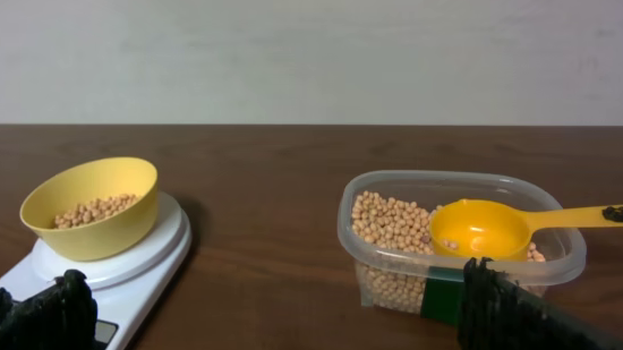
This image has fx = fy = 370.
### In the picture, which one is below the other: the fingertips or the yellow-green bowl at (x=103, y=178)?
The fingertips appear below the yellow-green bowl at (x=103, y=178) in the picture.

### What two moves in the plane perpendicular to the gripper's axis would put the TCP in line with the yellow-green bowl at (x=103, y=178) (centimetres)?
The in-plane displacement from the gripper axis to the yellow-green bowl at (x=103, y=178) amounts to 17.5 cm to the left and 9.0 cm down.

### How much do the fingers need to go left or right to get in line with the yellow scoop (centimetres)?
The left/right displacement of the yellow scoop relative to the tool tip is 16.6 cm to the right.

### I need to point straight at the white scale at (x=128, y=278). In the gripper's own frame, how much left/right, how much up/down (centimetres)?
The sideways and vertical offset from the gripper's axis to the white scale at (x=128, y=278) is 12.0 cm to the left and 13.6 cm down.

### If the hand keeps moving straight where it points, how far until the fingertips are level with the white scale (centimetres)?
Along the tool axis, the white scale sits beyond the tool tip by 17.3 cm.

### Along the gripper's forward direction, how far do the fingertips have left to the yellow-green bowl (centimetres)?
In the pointing direction, the distance still to close between the jaws and the yellow-green bowl is 27.3 cm.

